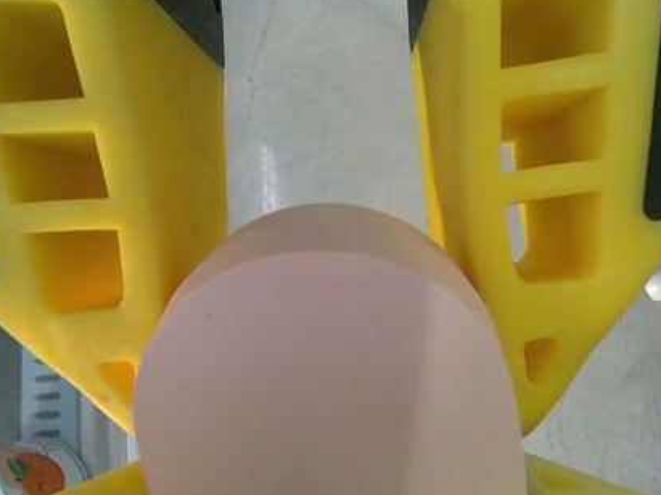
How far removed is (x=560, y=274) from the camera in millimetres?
73

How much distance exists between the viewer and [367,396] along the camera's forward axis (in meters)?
0.062

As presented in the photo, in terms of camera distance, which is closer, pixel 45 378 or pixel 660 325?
pixel 660 325

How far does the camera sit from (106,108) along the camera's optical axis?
6.4 centimetres

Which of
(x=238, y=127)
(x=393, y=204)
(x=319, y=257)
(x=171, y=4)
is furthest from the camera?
(x=238, y=127)

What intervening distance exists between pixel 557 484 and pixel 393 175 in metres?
0.275

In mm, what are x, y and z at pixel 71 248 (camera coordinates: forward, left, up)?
(75, 31, 0)

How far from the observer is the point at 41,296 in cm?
7.2

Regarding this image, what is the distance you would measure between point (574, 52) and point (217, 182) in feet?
0.186

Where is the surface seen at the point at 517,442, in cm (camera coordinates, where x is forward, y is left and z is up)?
(6.3, -1.9, -2.0)

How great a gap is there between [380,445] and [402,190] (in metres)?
0.285

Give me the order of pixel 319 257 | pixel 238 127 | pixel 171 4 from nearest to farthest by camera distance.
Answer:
1. pixel 319 257
2. pixel 171 4
3. pixel 238 127

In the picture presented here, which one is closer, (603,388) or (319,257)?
(319,257)

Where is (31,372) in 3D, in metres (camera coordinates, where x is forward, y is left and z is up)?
(0.387, 0.184, -0.077)

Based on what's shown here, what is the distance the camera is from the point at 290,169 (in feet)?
1.186

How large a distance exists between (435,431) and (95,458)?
0.351 m

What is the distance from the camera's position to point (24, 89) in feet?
0.223

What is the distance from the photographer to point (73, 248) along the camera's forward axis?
7.6 centimetres

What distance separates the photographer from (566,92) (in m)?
0.062

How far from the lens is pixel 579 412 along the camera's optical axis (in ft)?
0.986

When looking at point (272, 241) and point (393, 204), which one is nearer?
point (272, 241)

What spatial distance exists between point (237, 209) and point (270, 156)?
36 millimetres

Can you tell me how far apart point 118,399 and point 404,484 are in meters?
0.037
